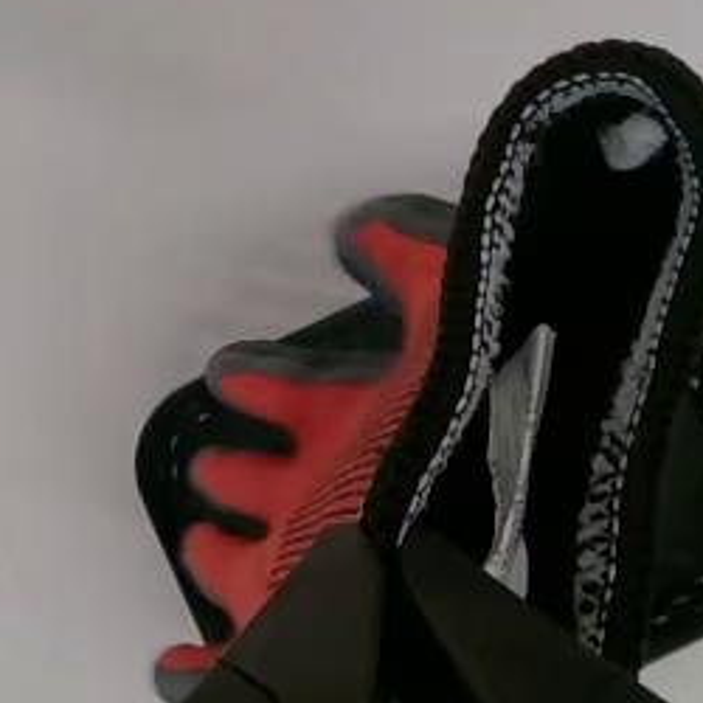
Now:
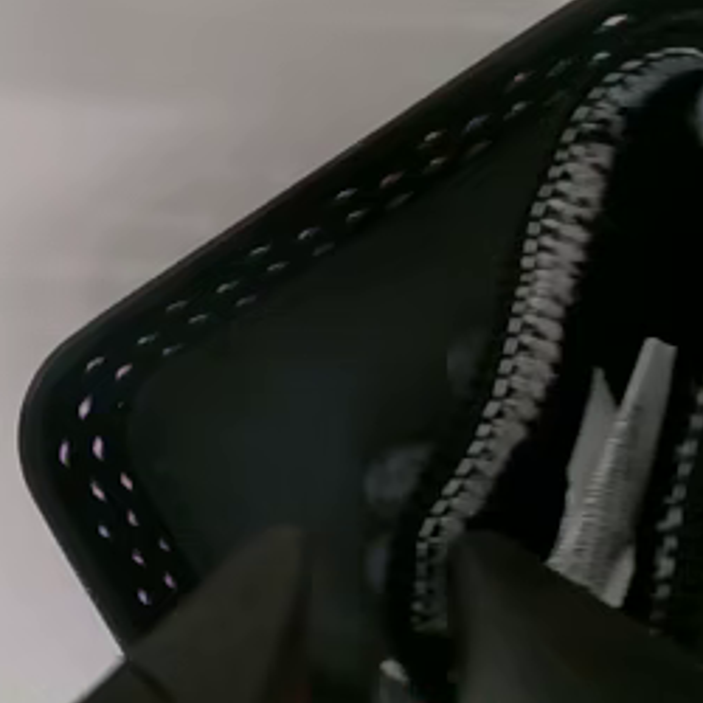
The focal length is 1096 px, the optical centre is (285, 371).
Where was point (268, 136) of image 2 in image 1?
[322, 271]
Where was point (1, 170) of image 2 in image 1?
[113, 267]
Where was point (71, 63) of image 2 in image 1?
[179, 195]
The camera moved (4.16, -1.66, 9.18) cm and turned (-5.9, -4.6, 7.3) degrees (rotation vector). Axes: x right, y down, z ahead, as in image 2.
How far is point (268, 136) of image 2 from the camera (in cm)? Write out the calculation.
Same point in image 1: (322, 271)
Lens distortion: small
With the camera's turn undone = (322, 271) rotated by (5.9, 4.6, -7.3) degrees = (391, 145)
Parallax in x = 391 - 268 = 123 px
Pixels from centre = 391 - 285 = 106 px
Depth = (focal length * move right - pixels from centre * move ahead) / parallax = (1096 * 4.16 - 106 * 9.18) / 123 = (4559.36 - 973.08) / 123 = 3586.28 / 123 = 29.2 cm
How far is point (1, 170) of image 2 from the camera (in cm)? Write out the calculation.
Same point in image 1: (113, 267)
Lens distortion: small
With the camera's turn undone = (113, 267) rotated by (5.9, 4.6, -7.3) degrees = (181, 171)
Parallax in x = 181 - 1 = 180 px
Pixels from centre = 181 - 285 = -104 px
Depth = (focal length * move right - pixels from centre * move ahead) / parallax = (1096 * 4.16 - (-104) * 9.18) / 180 = (4559.36 - (-954.72)) / 180 = 5514.08 / 180 = 30.6 cm
